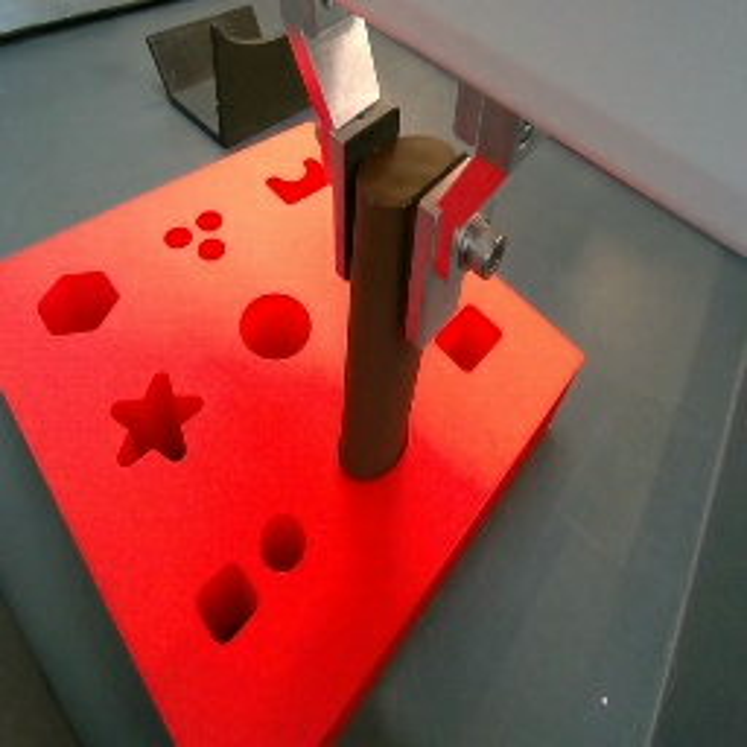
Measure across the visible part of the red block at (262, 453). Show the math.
Physical size: about 23.7 cm
Edge pixels: (79, 542), (541, 319)
Size in pixels = sqrt((541 - 79)^2 + (542 - 319)^2) = 513 px
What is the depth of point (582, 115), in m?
0.067
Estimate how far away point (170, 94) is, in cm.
41.6
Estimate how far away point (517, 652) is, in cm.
21.1
